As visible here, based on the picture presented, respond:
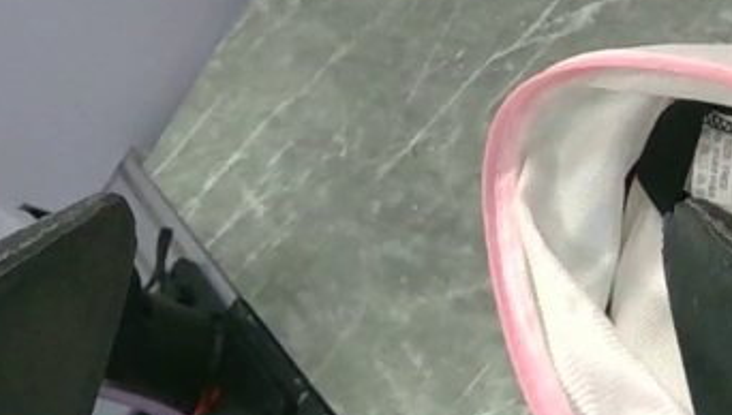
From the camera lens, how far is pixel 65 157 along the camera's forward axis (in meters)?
0.838

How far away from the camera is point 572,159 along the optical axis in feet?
1.163

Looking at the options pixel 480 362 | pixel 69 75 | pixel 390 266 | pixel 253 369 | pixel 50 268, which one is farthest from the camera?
pixel 69 75

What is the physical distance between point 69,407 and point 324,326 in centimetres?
44.0

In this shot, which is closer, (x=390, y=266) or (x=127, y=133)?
(x=390, y=266)

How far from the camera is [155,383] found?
0.582 meters

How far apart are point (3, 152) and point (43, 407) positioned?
0.745 m

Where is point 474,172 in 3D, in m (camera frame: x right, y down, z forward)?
(0.061, -0.020, 0.522)

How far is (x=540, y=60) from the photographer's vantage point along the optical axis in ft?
1.693

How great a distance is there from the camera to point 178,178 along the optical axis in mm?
778

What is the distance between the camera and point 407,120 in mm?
587

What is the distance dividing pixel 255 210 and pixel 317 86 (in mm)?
100

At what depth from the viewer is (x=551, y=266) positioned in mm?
339

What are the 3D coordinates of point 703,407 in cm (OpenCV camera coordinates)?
(4.7, 2.8, 13.0)

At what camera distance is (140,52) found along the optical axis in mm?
830

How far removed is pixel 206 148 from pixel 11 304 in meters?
0.662

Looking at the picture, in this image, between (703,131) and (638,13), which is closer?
(703,131)

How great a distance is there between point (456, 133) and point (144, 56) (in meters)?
0.391

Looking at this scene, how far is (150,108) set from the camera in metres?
0.855

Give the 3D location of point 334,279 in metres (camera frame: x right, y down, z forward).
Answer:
(-0.018, 0.042, 0.575)

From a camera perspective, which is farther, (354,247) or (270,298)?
(270,298)

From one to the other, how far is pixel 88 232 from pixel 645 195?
0.258 meters

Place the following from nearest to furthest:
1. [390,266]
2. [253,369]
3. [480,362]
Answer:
[480,362], [390,266], [253,369]
